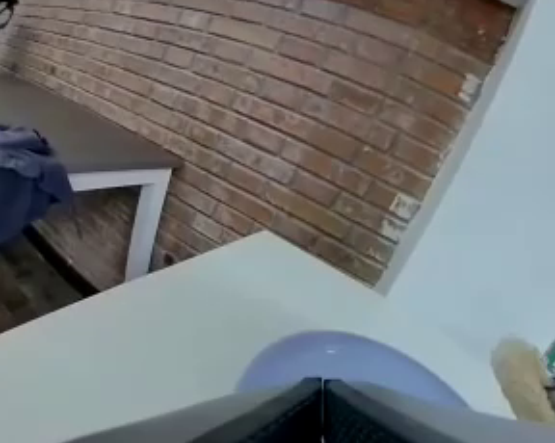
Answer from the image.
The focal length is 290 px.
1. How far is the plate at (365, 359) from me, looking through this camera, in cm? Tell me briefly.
From the lens, the plate at (365, 359) is about 27.6 centimetres away.
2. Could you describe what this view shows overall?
The tilted view looks across a white tabletop with a round, bluish-purple dish near the bottom, just beyond the dark gripper tips. Behind it are a brick wall, a plain pale surface on the right, and another table with a grey top and white legs on the left. Some dark blue fabric is at the left edge, and a tan object is partly visible at the right edge.
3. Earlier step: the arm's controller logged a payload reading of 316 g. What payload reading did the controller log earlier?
316 g
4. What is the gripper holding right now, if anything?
The gripper doesn't appear to be holding anything.
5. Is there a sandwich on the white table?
No, there is no sandwich in view.
